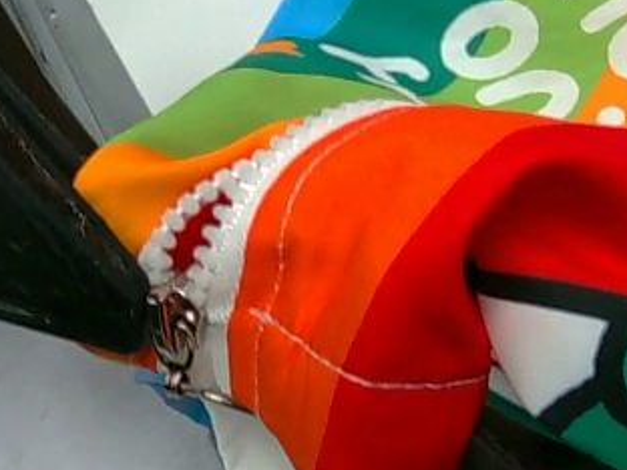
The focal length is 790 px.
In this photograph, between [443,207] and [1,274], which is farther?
[1,274]

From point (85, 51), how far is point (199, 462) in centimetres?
22.0

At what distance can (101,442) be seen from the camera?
1.031ft

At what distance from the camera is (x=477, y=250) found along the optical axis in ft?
0.305

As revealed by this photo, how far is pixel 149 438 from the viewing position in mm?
302

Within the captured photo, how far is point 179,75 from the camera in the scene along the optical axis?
352 mm

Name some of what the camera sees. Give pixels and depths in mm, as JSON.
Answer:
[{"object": "jacket", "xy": [437, 340], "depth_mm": 93}]

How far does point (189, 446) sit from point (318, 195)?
21.0 cm

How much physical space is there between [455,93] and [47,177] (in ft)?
0.523

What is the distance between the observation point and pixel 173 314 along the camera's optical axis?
12.3 cm

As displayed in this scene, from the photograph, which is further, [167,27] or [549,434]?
[167,27]

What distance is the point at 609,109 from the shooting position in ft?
0.771

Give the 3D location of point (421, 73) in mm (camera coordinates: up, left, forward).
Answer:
(50, -33, 254)

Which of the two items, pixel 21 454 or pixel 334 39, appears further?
pixel 21 454

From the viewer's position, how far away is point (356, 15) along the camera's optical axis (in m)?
0.257

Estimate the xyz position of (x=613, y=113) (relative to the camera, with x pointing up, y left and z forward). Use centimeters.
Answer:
(3.4, -8.3, 23.4)

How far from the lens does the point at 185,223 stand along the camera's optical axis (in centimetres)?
12.1

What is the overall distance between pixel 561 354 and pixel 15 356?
1.040 feet
